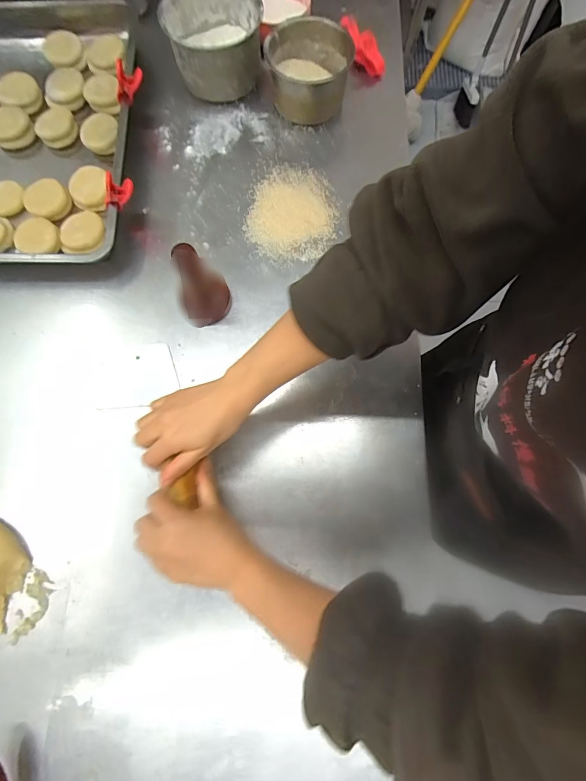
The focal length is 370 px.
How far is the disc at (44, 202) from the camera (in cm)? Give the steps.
Opposite edges: (22, 201), (72, 201)
Real size: about 7.5 cm
Size in pixels = 72 - 22 = 50 px
Depth = focal length * real size / size in pixels = 370 * 7.5 / 50 = 55.5 cm
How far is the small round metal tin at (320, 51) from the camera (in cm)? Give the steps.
Opposite edges: (308, 16), (308, 126)
Real size: about 17.5 cm
Size in pixels = 126 - 16 = 110 px
Depth = focal length * real size / size in pixels = 370 * 17.5 / 110 = 58.9 cm
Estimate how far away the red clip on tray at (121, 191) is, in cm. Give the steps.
Opposite edges: (108, 171), (108, 206)
Real size: about 4.7 cm
Size in pixels = 206 - 171 = 35 px
Depth = focal length * real size / size in pixels = 370 * 4.7 / 35 = 49.7 cm
